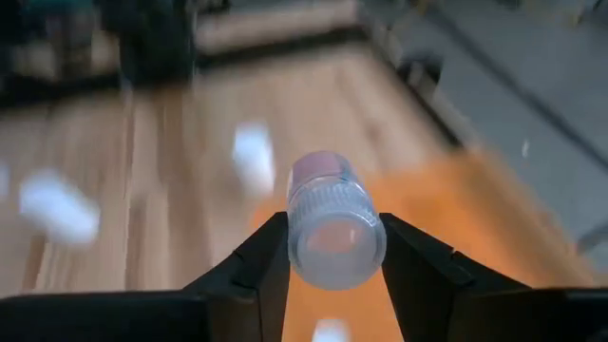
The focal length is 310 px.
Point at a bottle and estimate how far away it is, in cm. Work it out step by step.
Position in the image: (336, 242)
Edges: (288, 220), (380, 220)
Size in pixels = 380 - 288 = 92 px
Physical size: about 2.7 cm
Distance from the camera = focal length * physical size / size in pixels = 310 * 2.7 / 92 = 9.1 cm
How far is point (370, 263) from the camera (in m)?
0.090
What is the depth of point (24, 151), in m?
0.422
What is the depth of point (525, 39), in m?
2.161
